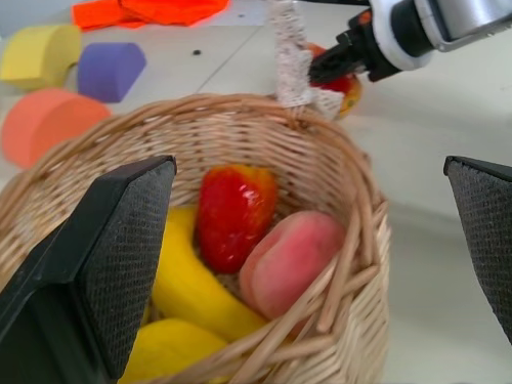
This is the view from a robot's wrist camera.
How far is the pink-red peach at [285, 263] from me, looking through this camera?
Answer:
20.1 cm
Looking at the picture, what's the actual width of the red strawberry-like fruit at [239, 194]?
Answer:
4.7 cm
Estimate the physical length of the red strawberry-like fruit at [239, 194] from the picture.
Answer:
6.9 cm
